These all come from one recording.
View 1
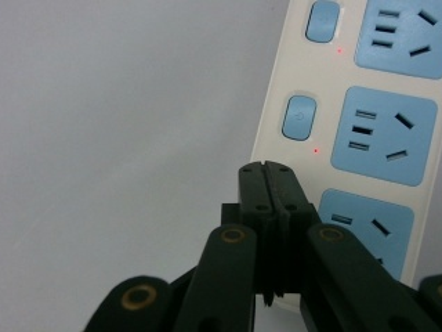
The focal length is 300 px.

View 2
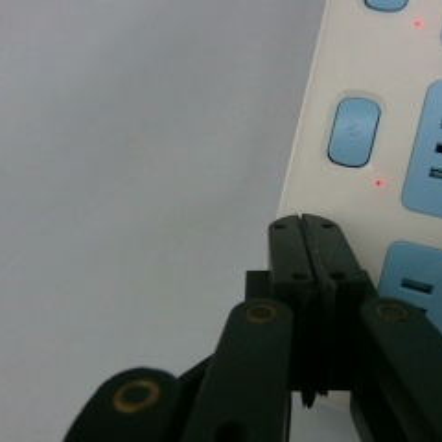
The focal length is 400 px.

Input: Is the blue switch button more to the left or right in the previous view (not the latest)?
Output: right
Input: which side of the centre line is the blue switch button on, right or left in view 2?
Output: right
